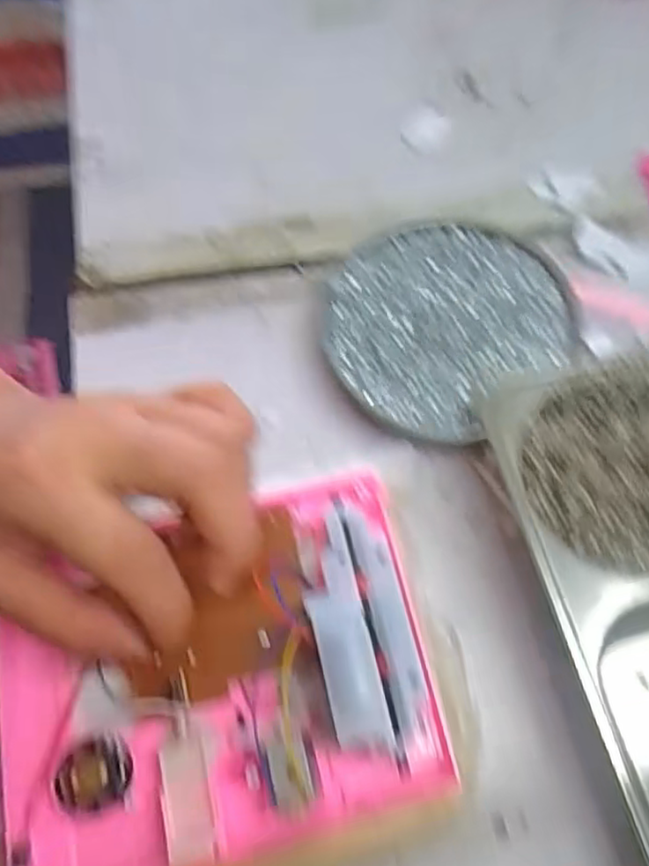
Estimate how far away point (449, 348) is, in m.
0.345
